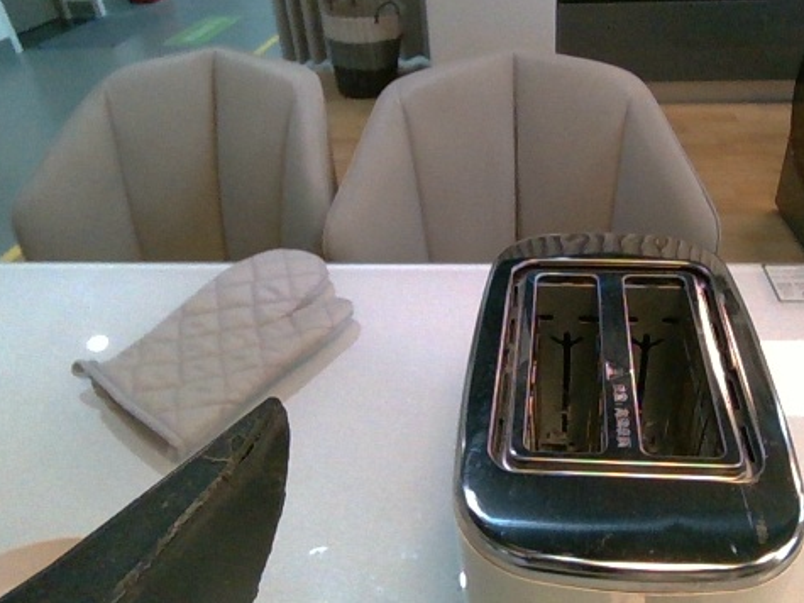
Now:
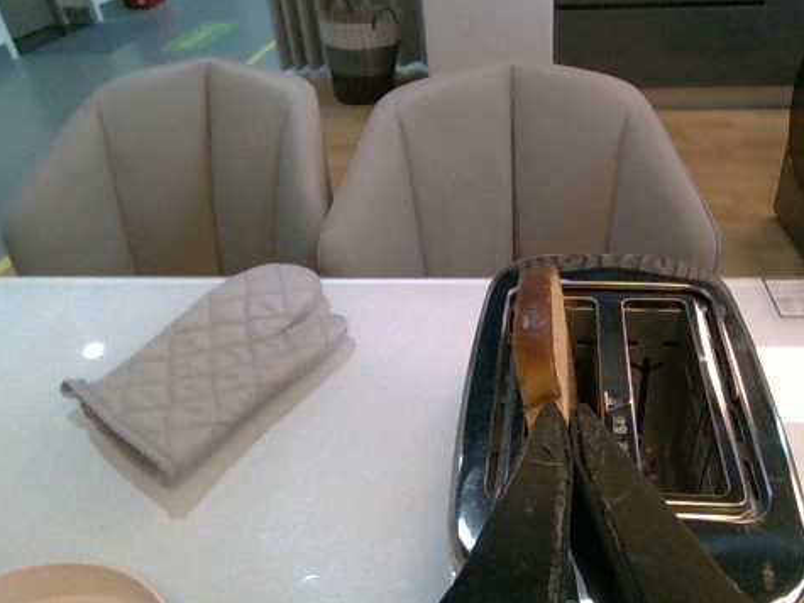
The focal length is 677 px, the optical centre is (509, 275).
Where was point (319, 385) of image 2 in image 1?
[325, 366]
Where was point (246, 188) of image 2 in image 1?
[252, 177]
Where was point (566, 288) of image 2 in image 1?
[568, 266]
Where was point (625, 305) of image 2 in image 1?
[626, 282]
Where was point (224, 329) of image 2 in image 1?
[231, 312]
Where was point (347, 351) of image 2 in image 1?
[353, 333]
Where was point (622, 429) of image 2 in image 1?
[622, 396]
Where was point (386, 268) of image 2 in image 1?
[391, 255]
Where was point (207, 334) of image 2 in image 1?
[215, 317]
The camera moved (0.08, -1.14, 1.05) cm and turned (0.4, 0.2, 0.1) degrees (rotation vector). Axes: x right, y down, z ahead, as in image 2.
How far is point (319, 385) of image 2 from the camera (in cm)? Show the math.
In image 1: (325, 366)
Lens distortion: small
With the camera's turn undone = (325, 366) rotated by (-0.4, -0.2, -0.1) degrees = (322, 371)
Shift in y = 371 - 385 = -14 px
Pixels from centre = 371 - 275 = 96 px
Depth = (focal length * move down - pixels from centre * move ahead) / shift = (677 * (-1.14) - 96 * 1.05) / (-14) = (-771.78 - 100.8) / (-14) = -872.58 / (-14) = 62.3 cm
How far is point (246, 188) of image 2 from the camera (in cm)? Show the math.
In image 1: (252, 177)
Lens distortion: small
With the camera's turn undone = (252, 177) rotated by (-0.4, -0.2, -0.1) degrees = (249, 182)
Shift in y = 182 - 188 = -6 px, too small to triangulate
Depth by eye ~ 94.8 cm
